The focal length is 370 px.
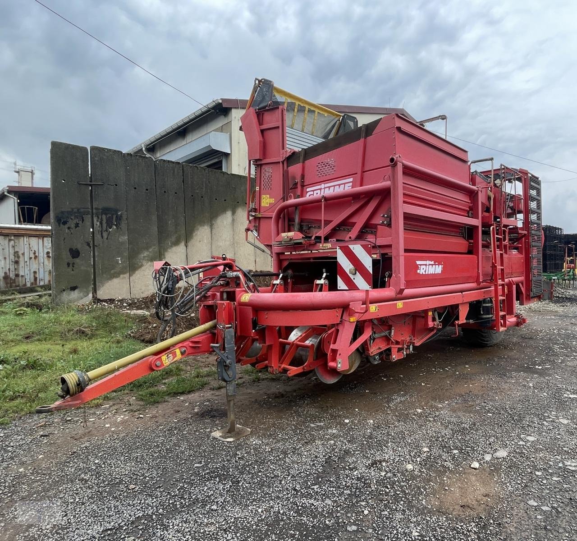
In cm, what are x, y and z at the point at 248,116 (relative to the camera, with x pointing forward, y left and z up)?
(485, 52, 200)

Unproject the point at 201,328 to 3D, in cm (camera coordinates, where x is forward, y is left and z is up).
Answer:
(298, 69, -46)

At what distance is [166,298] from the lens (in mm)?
3080

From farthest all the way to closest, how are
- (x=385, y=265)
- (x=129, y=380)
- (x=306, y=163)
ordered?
(x=306, y=163) > (x=385, y=265) > (x=129, y=380)

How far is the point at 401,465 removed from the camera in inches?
98.3

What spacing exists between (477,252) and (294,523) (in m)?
3.72

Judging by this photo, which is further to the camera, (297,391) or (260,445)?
(297,391)

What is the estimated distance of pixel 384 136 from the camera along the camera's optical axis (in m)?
3.58

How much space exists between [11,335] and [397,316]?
5.17 metres

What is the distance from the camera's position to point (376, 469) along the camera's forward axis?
2459 mm

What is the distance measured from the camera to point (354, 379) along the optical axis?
4215 mm

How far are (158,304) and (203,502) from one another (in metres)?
1.52

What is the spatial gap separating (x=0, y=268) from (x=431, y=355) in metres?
9.35

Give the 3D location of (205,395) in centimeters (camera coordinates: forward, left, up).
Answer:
(384, 85, -128)

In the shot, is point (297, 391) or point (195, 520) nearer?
point (195, 520)

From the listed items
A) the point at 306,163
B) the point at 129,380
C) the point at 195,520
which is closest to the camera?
the point at 195,520

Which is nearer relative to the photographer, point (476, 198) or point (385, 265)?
point (385, 265)

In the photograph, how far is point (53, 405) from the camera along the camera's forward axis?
2348mm

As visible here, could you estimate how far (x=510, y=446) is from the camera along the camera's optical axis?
2730 mm

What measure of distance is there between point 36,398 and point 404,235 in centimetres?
381

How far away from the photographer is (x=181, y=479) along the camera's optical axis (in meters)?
2.37

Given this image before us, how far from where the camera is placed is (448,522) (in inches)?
77.7

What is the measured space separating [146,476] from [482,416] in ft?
8.97
